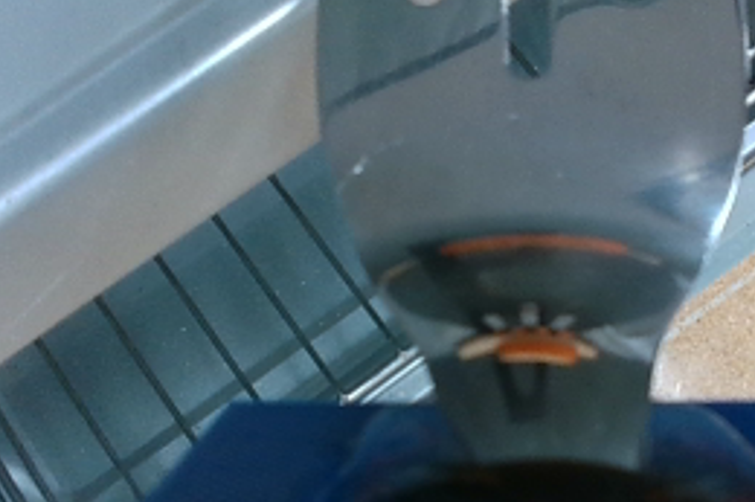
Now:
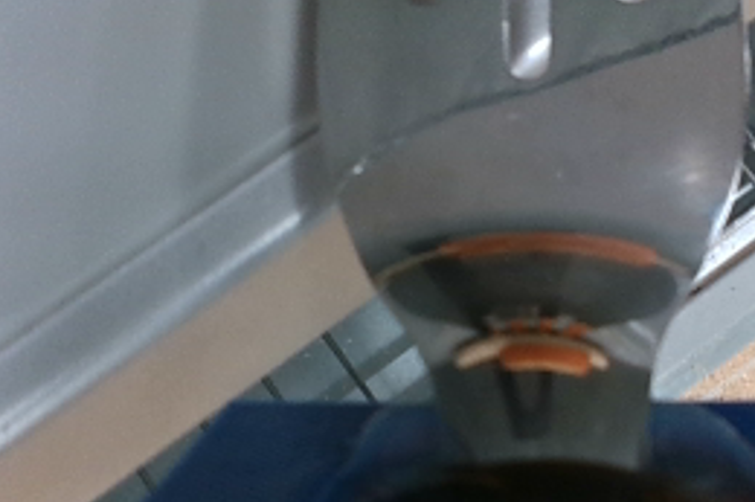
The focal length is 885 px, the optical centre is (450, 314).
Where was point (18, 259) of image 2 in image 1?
[19, 44]
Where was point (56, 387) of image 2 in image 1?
[51, 156]
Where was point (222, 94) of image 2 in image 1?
out of view
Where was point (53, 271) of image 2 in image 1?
[49, 54]
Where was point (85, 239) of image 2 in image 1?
[78, 26]
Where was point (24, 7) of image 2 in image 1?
out of view
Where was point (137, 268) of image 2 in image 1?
[124, 51]
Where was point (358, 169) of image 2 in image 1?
moved
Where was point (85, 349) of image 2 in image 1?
[77, 122]
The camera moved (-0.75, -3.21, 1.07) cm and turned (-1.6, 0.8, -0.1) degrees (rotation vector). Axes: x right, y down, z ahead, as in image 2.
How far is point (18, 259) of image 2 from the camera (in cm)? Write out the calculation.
In image 1: (19, 44)
Lens distortion: small
Without the rotation = (19, 44) rotated by (1.6, -0.8, 0.1) degrees = (0, 14)
Shift in y = 14 - 259 = -245 px
Pixels from centre = 14 - 314 = -300 px
Depth = (focal length · move down - pixels from centre · move ahead) / shift = (885 · (-3.21) - (-300) · 1.07) / (-245) = (-2840.85 - (-321)) / (-245) = -2519.85 / (-245) = 10.3 cm
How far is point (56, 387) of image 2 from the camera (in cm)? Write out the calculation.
In image 1: (51, 156)
Lens distortion: small
Without the rotation = (51, 156) rotated by (1.6, -0.8, 0.1) degrees = (34, 129)
Shift in y = 129 - 387 = -258 px
Pixels from centre = 129 - 314 = -185 px
Depth = (focal length · move down - pixels from centre · move ahead) / shift = (885 · (-3.21) - (-185) · 1.07) / (-258) = (-2840.85 - (-197.95)) / (-258) = -2642.9 / (-258) = 10.2 cm
